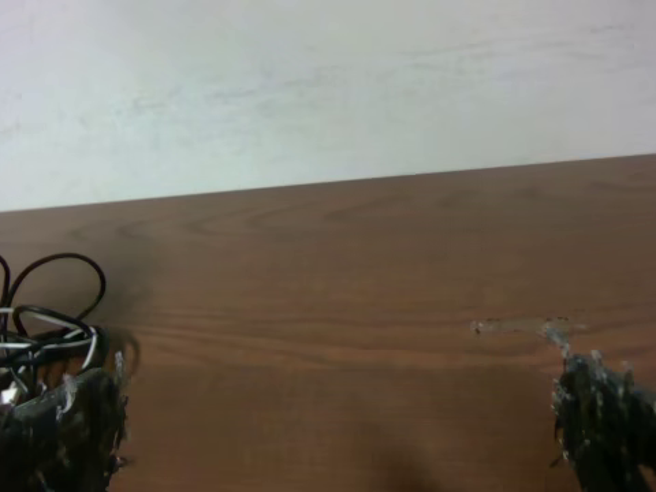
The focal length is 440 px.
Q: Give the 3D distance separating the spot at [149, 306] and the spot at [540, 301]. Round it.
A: Roughly 36 centimeters.
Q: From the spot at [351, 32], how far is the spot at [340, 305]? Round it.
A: My estimate is 34 centimeters.
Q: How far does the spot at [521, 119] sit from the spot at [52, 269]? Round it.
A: Close to 61 centimeters.
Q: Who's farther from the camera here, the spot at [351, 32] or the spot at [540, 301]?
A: the spot at [351, 32]
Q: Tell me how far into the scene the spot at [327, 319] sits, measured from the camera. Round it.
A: About 38 centimeters.
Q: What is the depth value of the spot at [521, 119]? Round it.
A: 55 centimeters or so.
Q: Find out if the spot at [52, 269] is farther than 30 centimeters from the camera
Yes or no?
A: yes
